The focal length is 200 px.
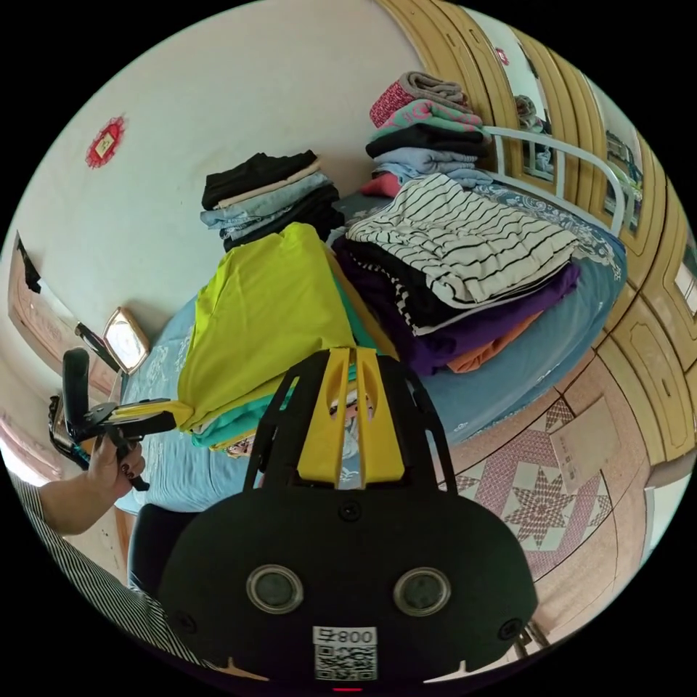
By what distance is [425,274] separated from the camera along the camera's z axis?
222mm

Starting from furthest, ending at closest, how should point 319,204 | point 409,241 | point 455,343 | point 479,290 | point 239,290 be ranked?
1. point 319,204
2. point 239,290
3. point 409,241
4. point 455,343
5. point 479,290

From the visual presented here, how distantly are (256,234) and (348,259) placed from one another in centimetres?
37.6

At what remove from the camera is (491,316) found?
0.222 metres

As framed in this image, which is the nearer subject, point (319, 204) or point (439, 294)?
point (439, 294)

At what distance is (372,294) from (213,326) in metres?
0.309

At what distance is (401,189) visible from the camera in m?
0.427

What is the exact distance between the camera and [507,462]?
61.6cm

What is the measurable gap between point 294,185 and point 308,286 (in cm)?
49.7

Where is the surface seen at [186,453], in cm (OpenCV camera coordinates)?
(-46.2, 27.8, 41.4)

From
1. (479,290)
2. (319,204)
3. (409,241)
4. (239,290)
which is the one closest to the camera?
(479,290)

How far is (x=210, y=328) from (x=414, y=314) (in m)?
0.353

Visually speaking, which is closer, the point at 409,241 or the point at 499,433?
the point at 409,241

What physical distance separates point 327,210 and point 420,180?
0.350 metres

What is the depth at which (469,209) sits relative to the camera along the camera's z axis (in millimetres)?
346

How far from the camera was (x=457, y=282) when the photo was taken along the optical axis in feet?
0.643

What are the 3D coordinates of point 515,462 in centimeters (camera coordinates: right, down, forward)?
(66.8, 44.5, 60.1)

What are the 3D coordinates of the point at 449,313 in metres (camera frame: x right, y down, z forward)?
(0.116, -0.048, 0.225)

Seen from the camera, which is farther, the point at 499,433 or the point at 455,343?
the point at 499,433

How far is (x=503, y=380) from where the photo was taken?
294mm

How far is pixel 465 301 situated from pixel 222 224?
736 millimetres

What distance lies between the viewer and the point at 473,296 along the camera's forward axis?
19.4 cm

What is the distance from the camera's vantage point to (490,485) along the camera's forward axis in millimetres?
601
